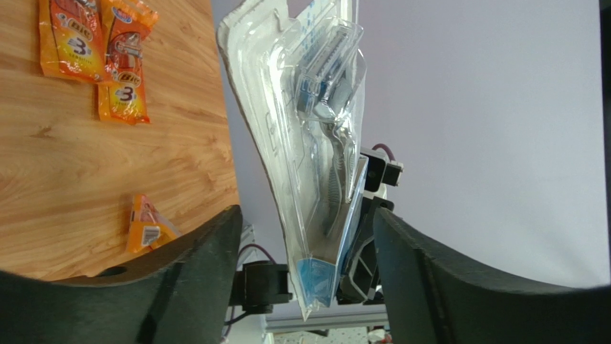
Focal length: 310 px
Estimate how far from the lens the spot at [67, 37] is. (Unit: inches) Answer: Approximately 12.4 inches
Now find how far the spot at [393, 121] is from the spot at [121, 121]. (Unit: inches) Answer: Approximately 24.8 inches
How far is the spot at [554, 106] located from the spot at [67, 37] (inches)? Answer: Approximately 38.8 inches
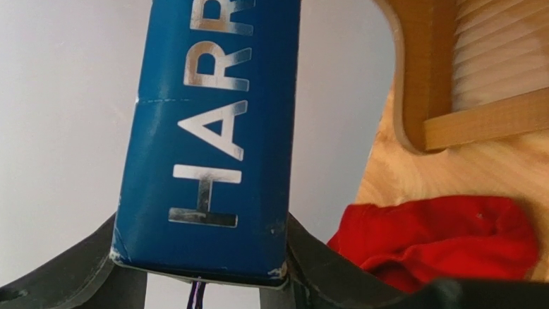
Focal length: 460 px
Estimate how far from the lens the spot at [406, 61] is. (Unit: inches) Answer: Approximately 12.9 inches
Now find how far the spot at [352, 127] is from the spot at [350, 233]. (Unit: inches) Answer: Approximately 6.6 inches
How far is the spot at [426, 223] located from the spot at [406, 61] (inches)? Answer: Approximately 4.3 inches
